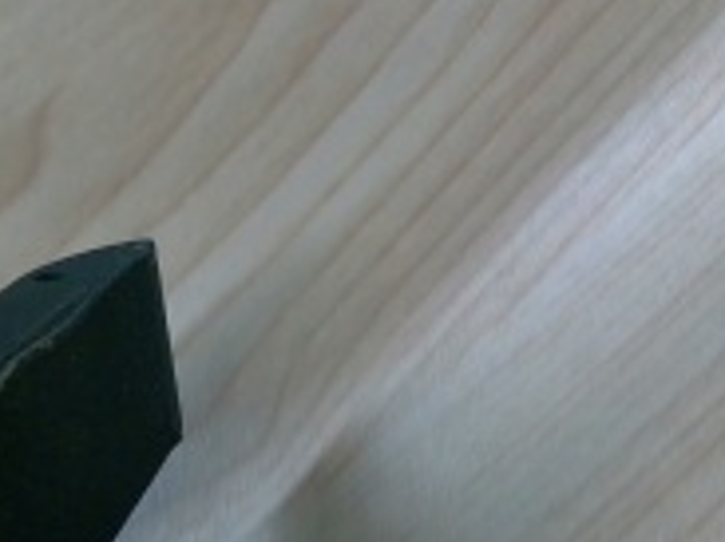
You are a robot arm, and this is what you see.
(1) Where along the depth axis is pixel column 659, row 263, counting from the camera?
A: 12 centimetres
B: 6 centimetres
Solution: A
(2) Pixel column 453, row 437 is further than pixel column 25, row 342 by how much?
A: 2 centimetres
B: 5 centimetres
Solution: B
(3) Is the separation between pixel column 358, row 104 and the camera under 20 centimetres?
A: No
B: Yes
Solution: B
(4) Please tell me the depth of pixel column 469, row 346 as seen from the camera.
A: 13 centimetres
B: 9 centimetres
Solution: A
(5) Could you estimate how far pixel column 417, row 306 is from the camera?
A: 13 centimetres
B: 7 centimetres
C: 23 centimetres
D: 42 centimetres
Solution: A
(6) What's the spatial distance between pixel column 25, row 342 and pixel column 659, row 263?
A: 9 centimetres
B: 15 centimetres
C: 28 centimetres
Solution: A
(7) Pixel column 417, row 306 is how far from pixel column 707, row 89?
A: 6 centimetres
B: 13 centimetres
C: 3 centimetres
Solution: A
